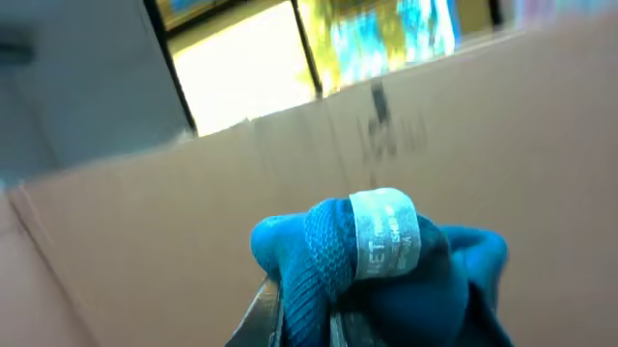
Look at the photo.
Prompt: Guess how far the cardboard wall at (483, 145) is from the lens. Answer in cm. Return JSON.
Response: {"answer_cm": 49.6}

Prompt: Guess how far pixel (393, 172) is from the lens. Answer in cm. Return JSON.
Response: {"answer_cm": 54.7}

Prompt: Guess how far pixel (383, 165) is from the lens. Answer in cm. Return JSON.
Response: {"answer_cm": 54.9}

Prompt: Guess how far pixel (228, 91) is from the lens. Answer in cm. Return JSON.
Response: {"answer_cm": 255.9}

